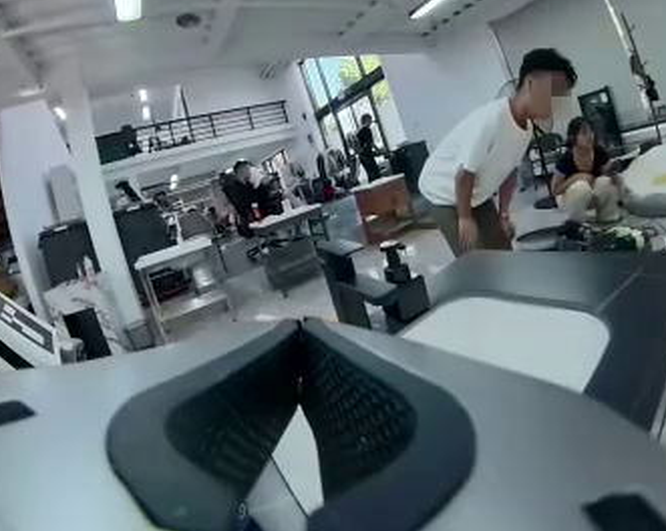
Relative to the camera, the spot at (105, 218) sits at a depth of 2.41 meters.
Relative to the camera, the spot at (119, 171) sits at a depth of 3.41 meters.
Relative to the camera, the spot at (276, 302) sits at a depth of 2.96 meters.
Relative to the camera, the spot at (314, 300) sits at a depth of 2.79 meters.
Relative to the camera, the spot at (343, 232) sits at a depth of 4.19 meters.
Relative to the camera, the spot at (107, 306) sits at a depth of 2.19 meters.
